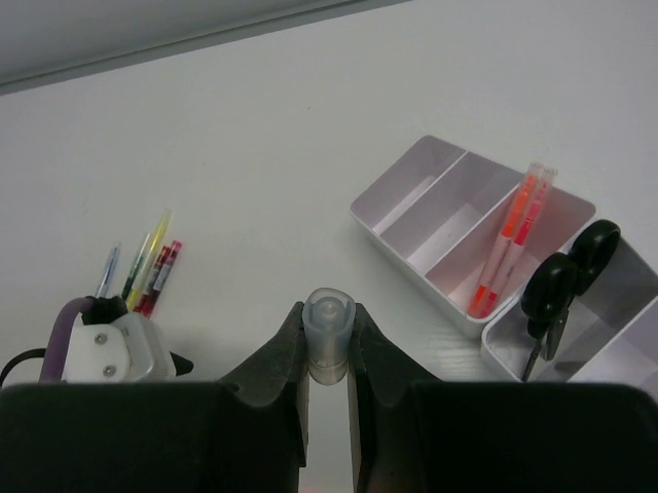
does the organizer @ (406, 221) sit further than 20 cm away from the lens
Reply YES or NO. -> YES
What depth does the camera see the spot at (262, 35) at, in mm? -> Roughly 526 mm
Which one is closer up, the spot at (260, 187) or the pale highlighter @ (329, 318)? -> The pale highlighter @ (329, 318)
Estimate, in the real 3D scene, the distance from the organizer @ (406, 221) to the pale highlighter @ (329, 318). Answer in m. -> Roughly 0.208 m
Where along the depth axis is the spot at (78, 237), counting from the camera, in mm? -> Roughly 512 mm
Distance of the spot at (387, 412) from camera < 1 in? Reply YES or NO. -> NO
